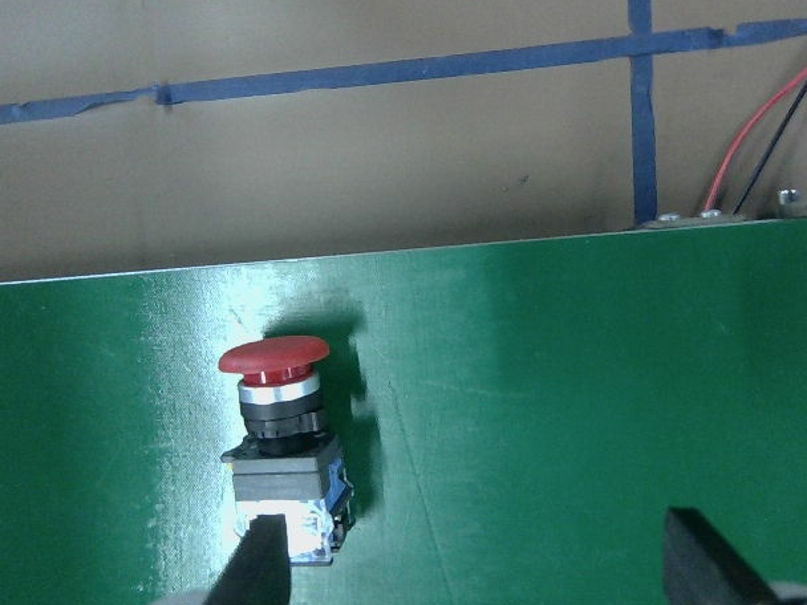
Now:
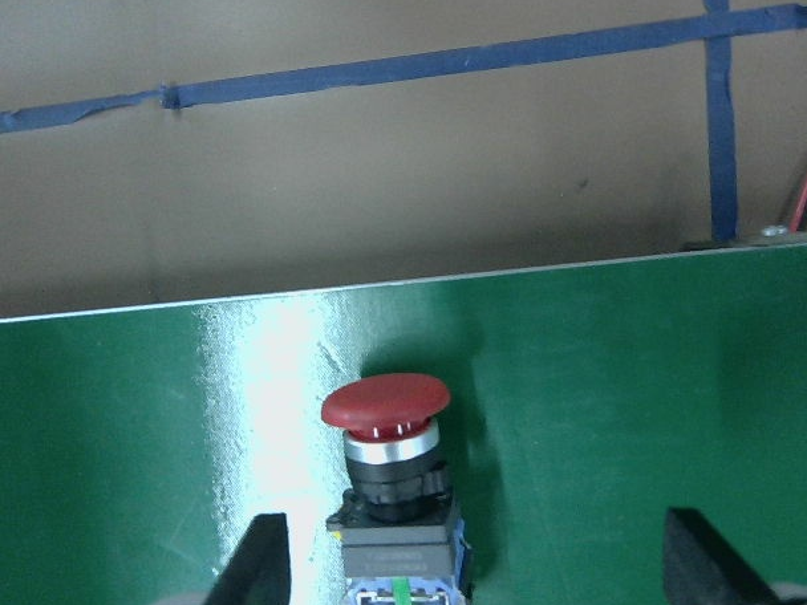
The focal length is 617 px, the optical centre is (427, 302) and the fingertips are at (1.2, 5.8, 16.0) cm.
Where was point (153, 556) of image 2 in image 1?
[84, 494]
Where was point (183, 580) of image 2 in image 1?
[108, 515]
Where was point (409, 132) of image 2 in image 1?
[373, 130]
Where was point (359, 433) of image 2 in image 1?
[249, 379]
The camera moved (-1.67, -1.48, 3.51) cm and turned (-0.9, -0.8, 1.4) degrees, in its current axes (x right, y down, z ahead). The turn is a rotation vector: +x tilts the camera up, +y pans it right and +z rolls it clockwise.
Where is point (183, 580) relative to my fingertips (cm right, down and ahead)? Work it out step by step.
Same point in image 1: (108, 515)
Lens distortion: small
With the camera's turn undone = (108, 515) rotated by (0.9, 0.8, -1.4) degrees = (126, 510)
Parallax in y = 510 - 580 = -70 px
Pixels from centre = 510 - 302 = 208 px
Depth = (focal length * move down - pixels from centre * move ahead) / parallax = (617 * (-1.48) - 208 * 3.51) / (-70) = (-913.16 - 730.08) / (-70) = -1643.24 / (-70) = 23.5 cm
Right of the camera = (x - centre x) * depth / focal length = (183 - 427) * 23.5 / 617 = -9.3 cm
Down from the camera = (y - centre y) * depth / focal length = (580 - 302) * 23.5 / 617 = 10.6 cm
From the fingertips = (right, down, depth) - fingertips = (-9.3, 10.6, 23.5) - (1.2, 5.8, 16.0) = (-10.5, 4.8, 7.5) cm
Between the fingers? no
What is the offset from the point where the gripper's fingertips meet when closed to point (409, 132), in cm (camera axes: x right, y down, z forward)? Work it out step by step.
Same point in image 1: (373, 130)
Lens distortion: small
With the camera's turn undone = (373, 130) rotated by (0.9, 0.8, -1.4) degrees = (377, 121)
Parallax in x = 377 - 409 = -32 px
Pixels from centre = 377 - 427 = -50 px
Depth = (focal length * move right - pixels from centre * move ahead) / parallax = (617 * (-1.67) - (-50) * 3.51) / (-32) = (-1030.39 - (-175.5)) / (-32) = -854.89 / (-32) = 26.7 cm
Right of the camera = (x - centre x) * depth / focal length = (409 - 427) * 26.7 / 617 = -0.8 cm
Down from the camera = (y - centre y) * depth / focal length = (132 - 302) * 26.7 / 617 = -7.4 cm
From the fingertips = (right, down, depth) - fingertips = (-0.8, -7.4, 26.7) - (1.2, 5.8, 16.0) = (-2.0, -13.2, 10.7) cm
Between the fingers? no
